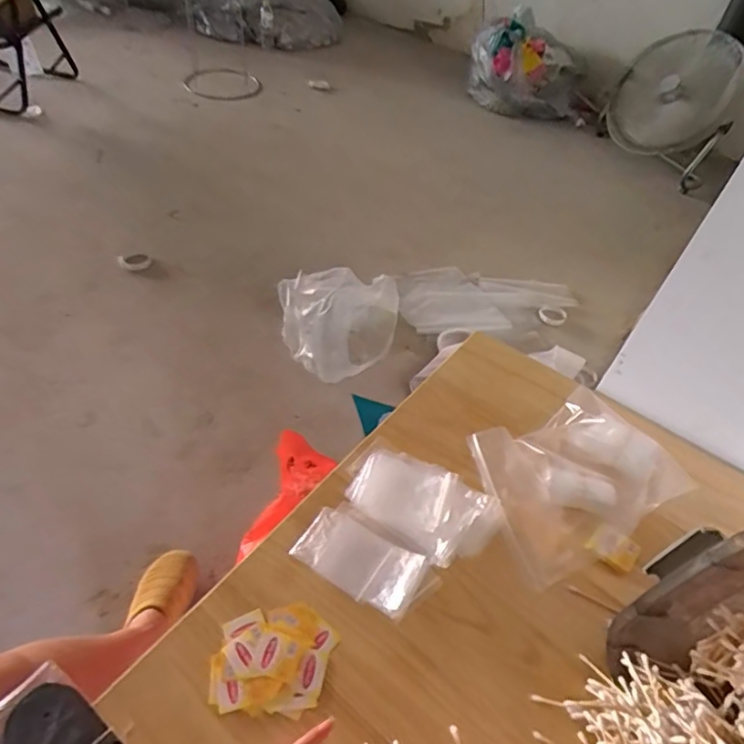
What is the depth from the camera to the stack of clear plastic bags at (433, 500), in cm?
61.9
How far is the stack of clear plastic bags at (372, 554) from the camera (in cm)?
57.8
